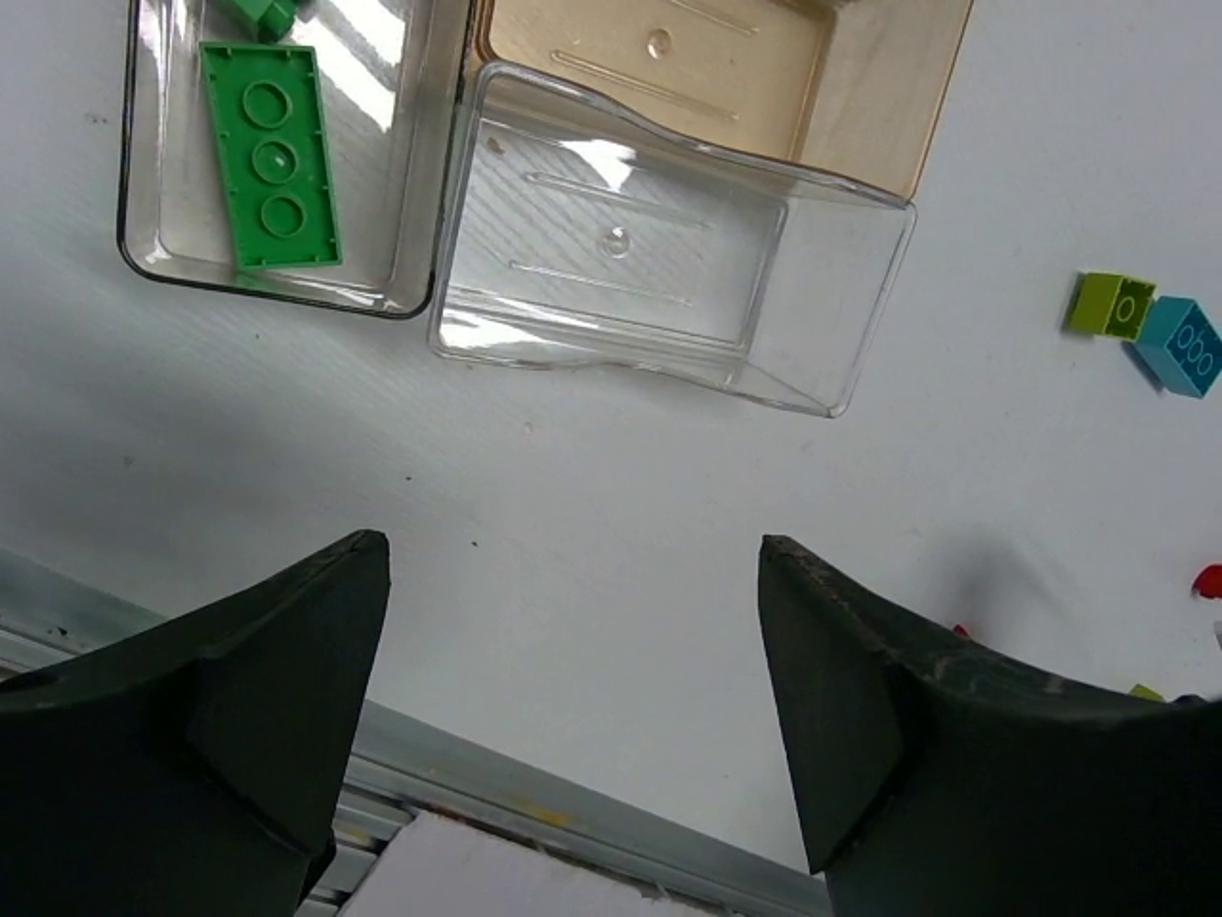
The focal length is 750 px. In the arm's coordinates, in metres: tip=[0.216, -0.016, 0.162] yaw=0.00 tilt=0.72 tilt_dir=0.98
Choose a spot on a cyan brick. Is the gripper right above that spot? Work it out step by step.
Cyan brick: at (1177, 344)
Spot straight below the gripper: (406, 400)
Offset right in the image: about 0.429 m
Offset up in the image: about 0.000 m
Image right, in the arm's axes = (cos(yaw), sin(yaw)) = (cos(0.00), sin(0.00)) = (1.000, 0.000)
Image up, in the arm's axes = (-sin(yaw), cos(yaw)) = (0.000, 1.000)
Move = offset right * image right + offset up * image up = 0.429 * (1.000, 0.000) + 0.000 * (0.000, 1.000) = (0.429, 0.000) m
Target = tip + move = (0.216, -0.016) + (0.429, 0.000) = (0.645, -0.016) m
Length of the move = sqrt(0.429^2 + 0.000^2) = 0.429 m
Lined up (within 0.02 m)? 0.429 >= 0.02, so no
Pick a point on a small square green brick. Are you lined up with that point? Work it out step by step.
Small square green brick: at (1114, 304)
Spot straight below the gripper: (406, 400)
Offset right in the image: about 0.363 m
Offset up in the image: about 0.025 m
Image right, in the arm's axes = (cos(yaw), sin(yaw)) = (cos(0.00), sin(0.00)) = (1.000, 0.000)
Image up, in the arm's axes = (-sin(yaw), cos(yaw)) = (0.000, 1.000)
Move = offset right * image right + offset up * image up = 0.363 * (1.000, 0.000) + 0.025 * (0.000, 1.000) = (0.363, 0.025) m
Target = tip + move = (0.216, -0.016) + (0.363, 0.025) = (0.579, 0.009) m
Length of the move = sqrt(0.363^2 + 0.025^2) = 0.364 m
Lined up (within 0.02 m)? 0.364 >= 0.02, so no
